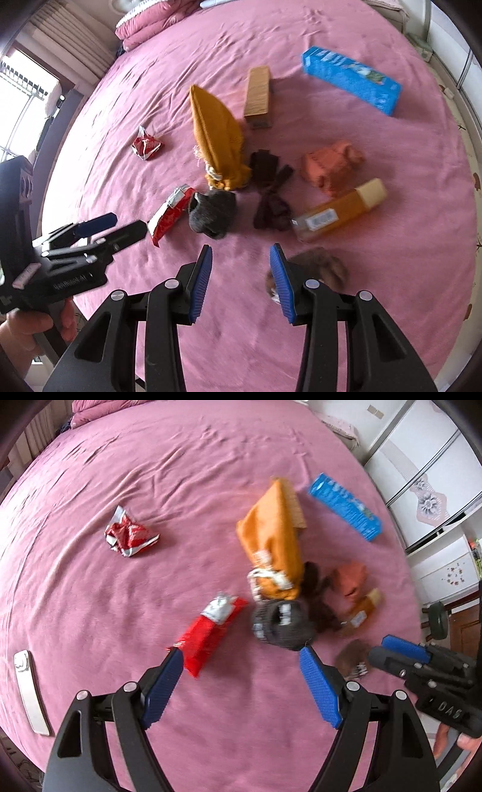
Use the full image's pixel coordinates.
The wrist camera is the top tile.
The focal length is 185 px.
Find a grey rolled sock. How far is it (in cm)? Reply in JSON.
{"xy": [212, 215], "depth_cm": 19.5}
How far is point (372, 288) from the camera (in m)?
0.16
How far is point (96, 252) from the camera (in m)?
0.10
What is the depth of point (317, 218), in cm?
18.3
